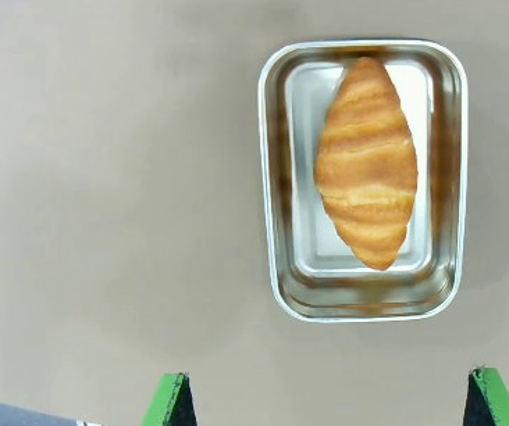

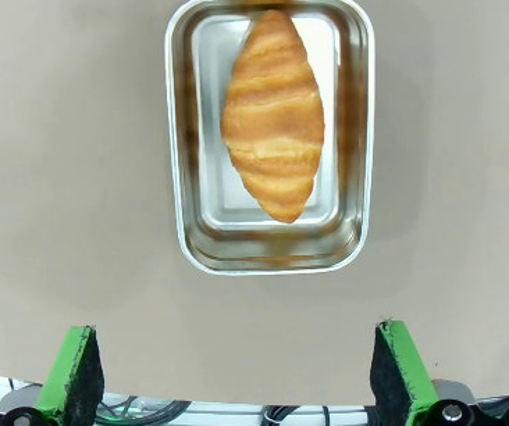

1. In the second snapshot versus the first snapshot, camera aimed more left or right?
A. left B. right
B. right
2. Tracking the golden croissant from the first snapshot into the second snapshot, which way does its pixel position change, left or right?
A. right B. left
B. left
